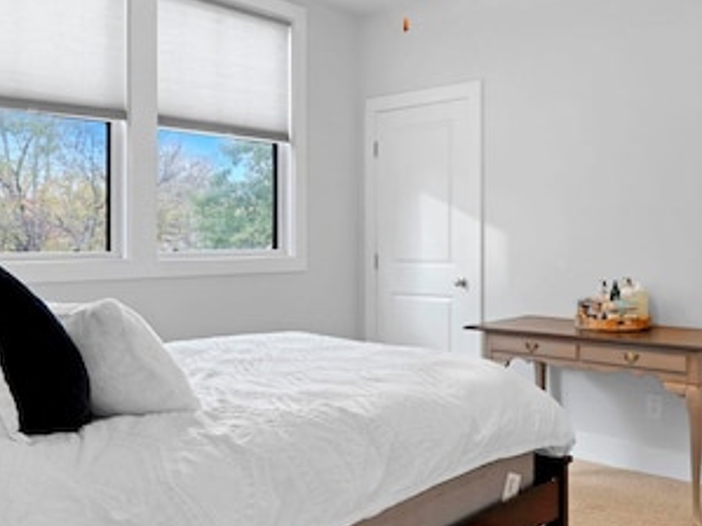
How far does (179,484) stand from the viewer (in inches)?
68.0

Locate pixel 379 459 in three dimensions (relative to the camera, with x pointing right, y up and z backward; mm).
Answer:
(82, -510, -2082)

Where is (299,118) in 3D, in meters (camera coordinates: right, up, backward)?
(-0.30, 0.89, -4.90)

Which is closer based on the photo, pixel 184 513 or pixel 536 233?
pixel 184 513

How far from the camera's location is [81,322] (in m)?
1.98

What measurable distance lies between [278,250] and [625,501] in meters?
2.52

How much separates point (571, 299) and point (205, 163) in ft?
7.24

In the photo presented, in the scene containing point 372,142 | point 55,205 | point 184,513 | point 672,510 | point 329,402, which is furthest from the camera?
point 372,142

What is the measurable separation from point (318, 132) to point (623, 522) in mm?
2971

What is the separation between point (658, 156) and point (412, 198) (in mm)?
1668

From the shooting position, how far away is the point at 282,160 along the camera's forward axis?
4945mm

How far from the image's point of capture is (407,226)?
496 cm

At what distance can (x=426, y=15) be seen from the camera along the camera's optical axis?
4820 millimetres

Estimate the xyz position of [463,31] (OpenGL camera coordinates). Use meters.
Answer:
(0.68, 1.39, -4.61)

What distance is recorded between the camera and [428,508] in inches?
90.1

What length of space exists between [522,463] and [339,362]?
2.34 feet

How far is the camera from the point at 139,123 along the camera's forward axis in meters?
4.18

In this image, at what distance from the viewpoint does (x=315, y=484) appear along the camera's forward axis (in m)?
1.93

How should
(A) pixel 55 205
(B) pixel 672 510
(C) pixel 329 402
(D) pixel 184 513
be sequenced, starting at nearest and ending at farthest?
1. (D) pixel 184 513
2. (C) pixel 329 402
3. (B) pixel 672 510
4. (A) pixel 55 205

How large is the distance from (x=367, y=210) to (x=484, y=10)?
1498 mm

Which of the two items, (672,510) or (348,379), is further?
(672,510)

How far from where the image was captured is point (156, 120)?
4.25m

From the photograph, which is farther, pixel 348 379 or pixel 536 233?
pixel 536 233
